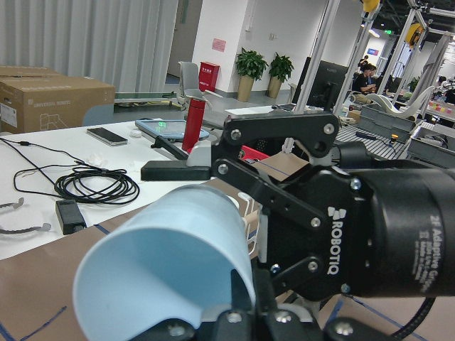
the light blue cup located at column 165, row 264 left-right relation to gripper: left
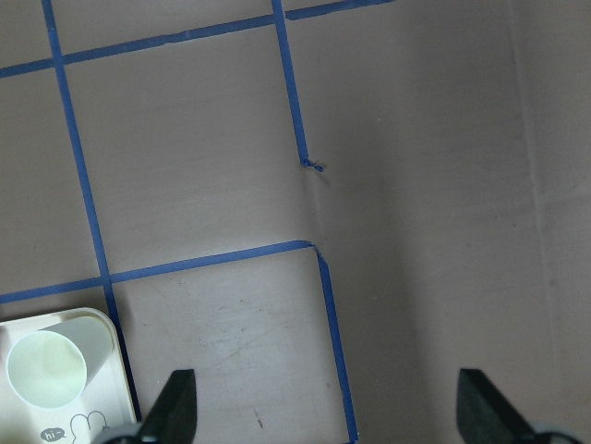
the cup located at column 54, row 361 left-right relation to gripper: left
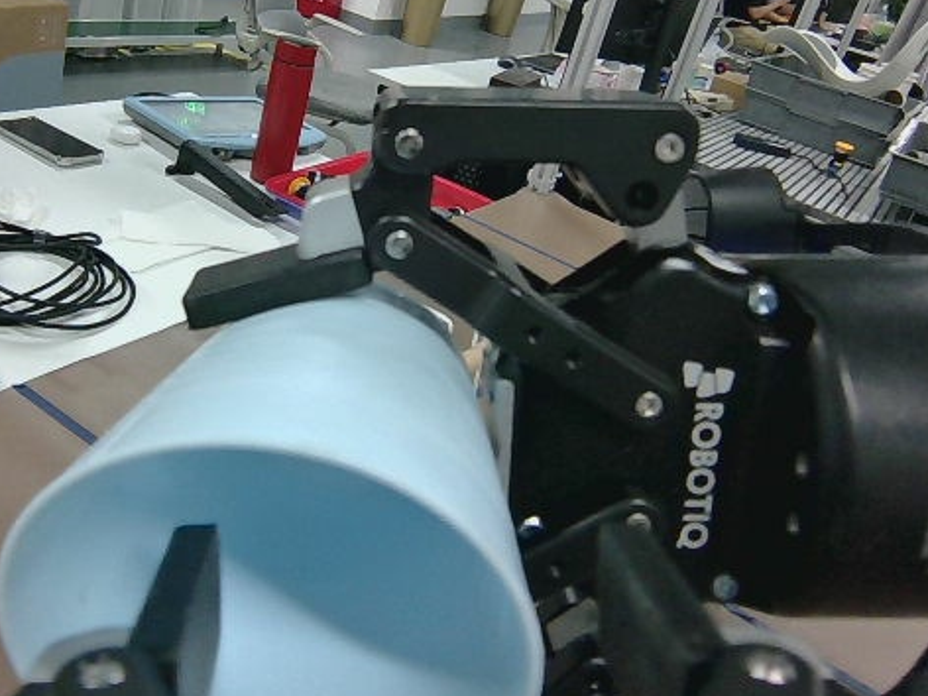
the cup located at column 317, row 431 left-right relation to gripper: left
